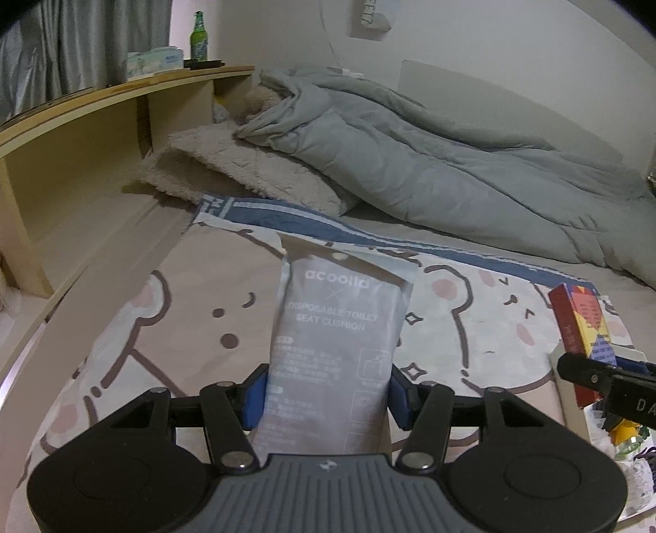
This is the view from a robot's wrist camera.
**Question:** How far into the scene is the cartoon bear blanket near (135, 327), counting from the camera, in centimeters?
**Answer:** Around 34.2 centimeters.

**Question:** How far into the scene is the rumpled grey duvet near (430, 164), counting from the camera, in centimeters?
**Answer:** Around 69.7 centimeters.

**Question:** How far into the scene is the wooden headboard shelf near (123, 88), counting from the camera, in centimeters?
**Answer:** Around 38.2 centimeters.

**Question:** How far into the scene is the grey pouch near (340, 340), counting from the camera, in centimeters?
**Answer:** Around 13.2 centimeters.

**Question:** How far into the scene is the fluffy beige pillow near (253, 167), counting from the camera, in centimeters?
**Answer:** Around 56.2 centimeters.

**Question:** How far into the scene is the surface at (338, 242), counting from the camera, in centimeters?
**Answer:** Around 57.8 centimeters.

